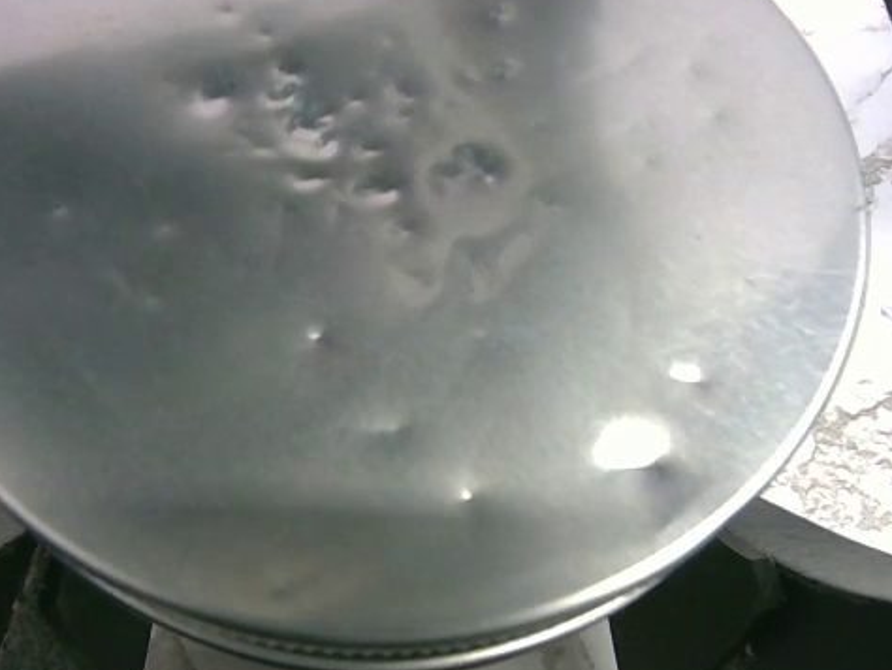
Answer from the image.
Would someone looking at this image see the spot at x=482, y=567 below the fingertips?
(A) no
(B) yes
(B)
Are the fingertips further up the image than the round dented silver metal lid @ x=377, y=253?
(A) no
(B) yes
(A)
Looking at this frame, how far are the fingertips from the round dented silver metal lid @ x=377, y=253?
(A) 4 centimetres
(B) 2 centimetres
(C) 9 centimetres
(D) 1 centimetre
(C)
